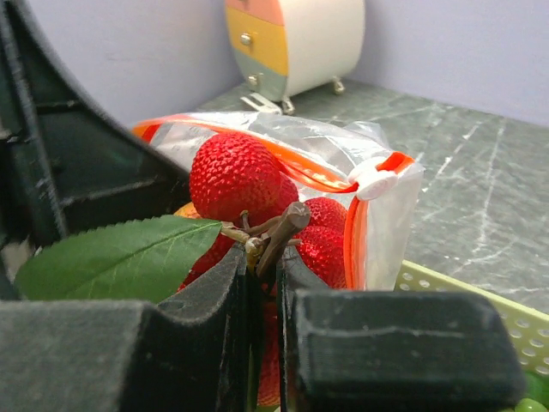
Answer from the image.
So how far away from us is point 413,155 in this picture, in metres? 0.53
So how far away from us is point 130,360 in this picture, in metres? 0.03
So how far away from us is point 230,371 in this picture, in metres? 0.07
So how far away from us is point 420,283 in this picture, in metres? 0.29
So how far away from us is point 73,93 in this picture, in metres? 0.13
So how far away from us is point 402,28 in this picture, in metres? 0.61
